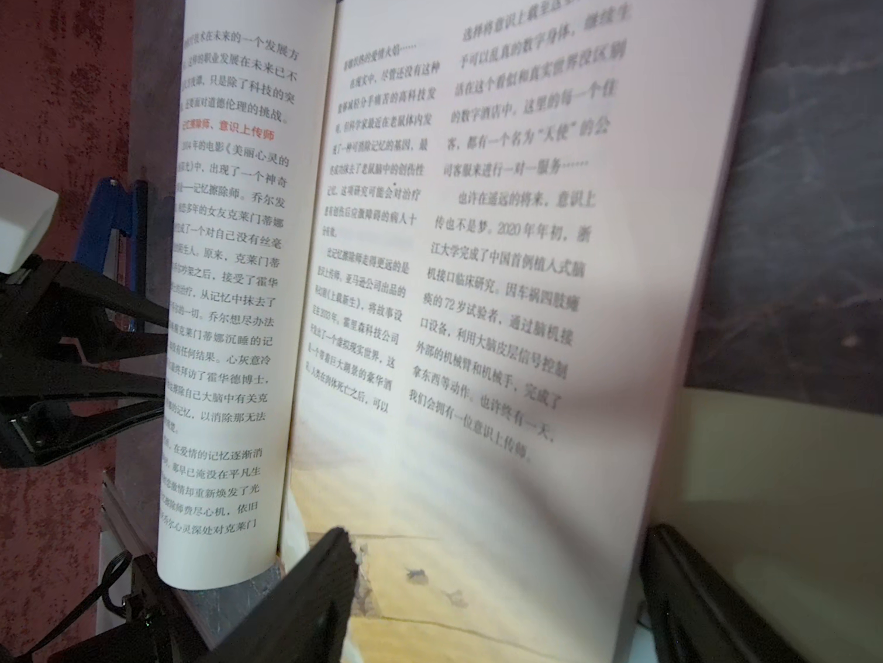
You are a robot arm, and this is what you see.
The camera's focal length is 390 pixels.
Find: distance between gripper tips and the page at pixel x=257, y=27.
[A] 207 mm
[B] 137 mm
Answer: [A] 207 mm
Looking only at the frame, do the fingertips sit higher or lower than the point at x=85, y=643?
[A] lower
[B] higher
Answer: [B] higher
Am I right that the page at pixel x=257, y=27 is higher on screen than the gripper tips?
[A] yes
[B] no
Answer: [A] yes
